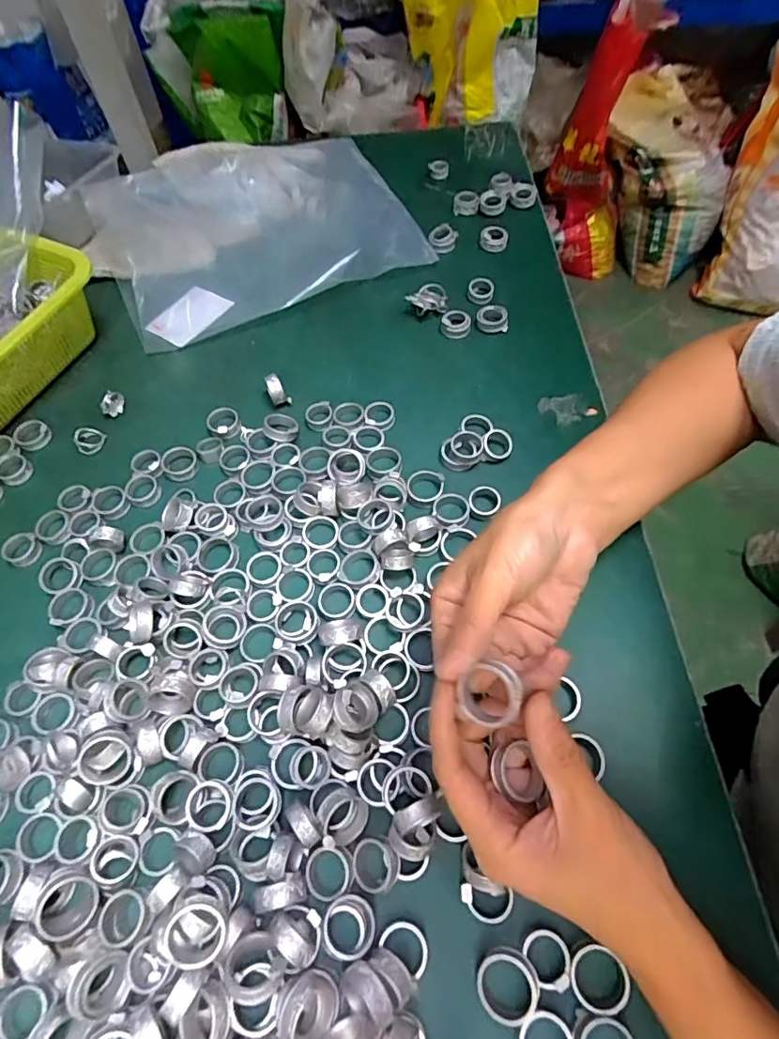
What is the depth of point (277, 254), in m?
0.523
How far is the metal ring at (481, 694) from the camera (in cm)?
23.4
